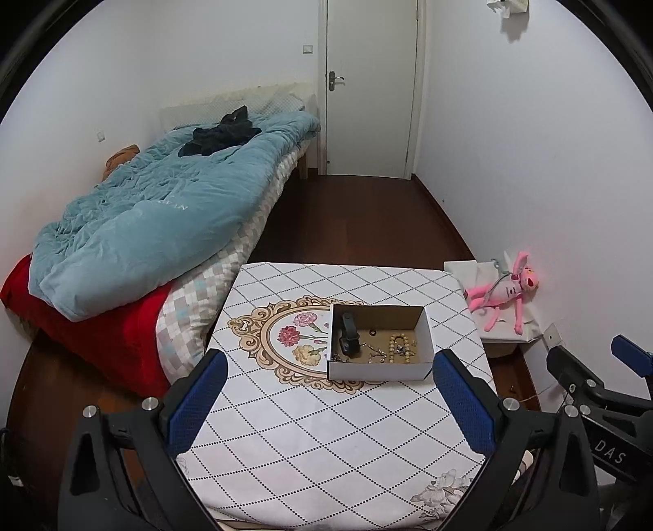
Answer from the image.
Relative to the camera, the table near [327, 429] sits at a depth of 1.1 feet.
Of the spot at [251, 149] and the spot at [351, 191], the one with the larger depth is the spot at [351, 191].
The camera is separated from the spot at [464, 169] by 4.3 feet.
